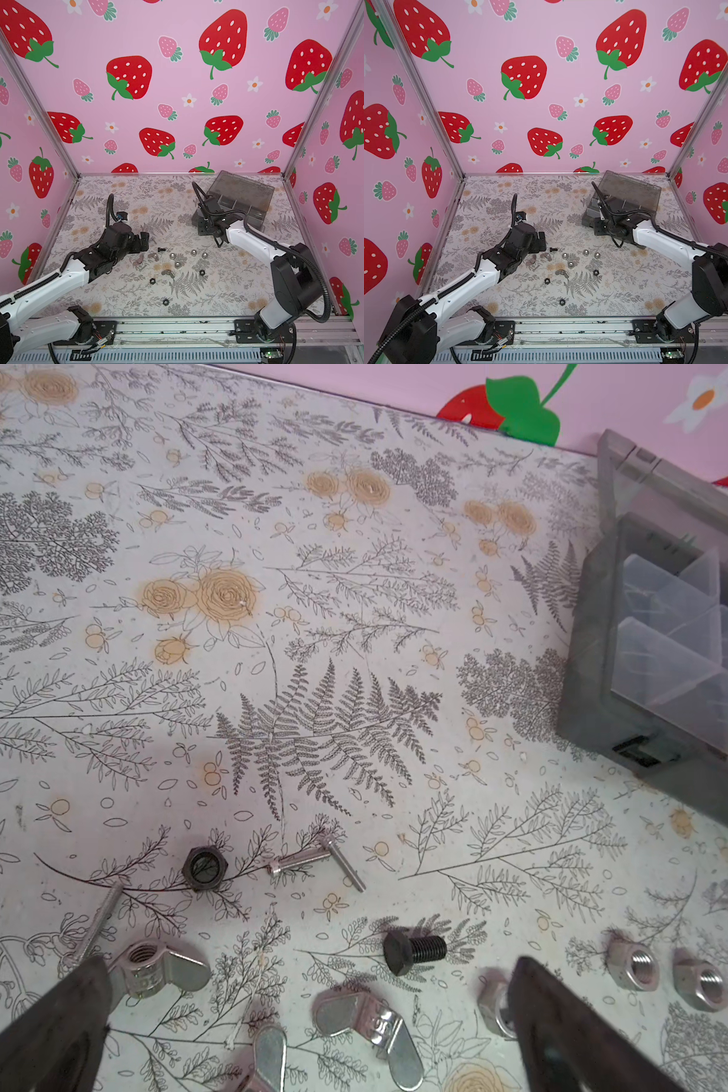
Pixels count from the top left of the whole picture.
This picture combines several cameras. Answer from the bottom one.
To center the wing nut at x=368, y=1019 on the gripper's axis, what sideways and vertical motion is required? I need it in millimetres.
25 millimeters to the right and 111 millimeters down.

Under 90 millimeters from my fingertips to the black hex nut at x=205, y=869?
No.

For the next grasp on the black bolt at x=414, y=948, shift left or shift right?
Right.

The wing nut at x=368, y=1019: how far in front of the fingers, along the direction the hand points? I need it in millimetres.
55 millimeters.

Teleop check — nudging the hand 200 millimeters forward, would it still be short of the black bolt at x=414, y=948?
No.

